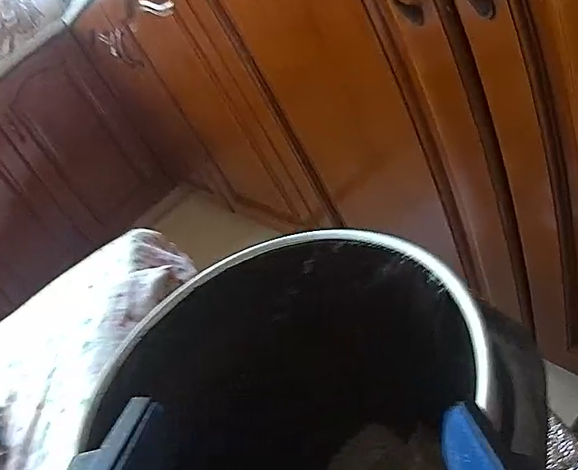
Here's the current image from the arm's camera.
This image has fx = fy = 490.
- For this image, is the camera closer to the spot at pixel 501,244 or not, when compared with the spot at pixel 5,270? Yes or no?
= Yes.
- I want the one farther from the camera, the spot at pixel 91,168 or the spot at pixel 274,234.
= spot at pixel 91,168
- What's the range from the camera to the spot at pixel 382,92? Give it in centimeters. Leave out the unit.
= 49.6
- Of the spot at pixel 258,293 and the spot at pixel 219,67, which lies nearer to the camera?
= spot at pixel 258,293
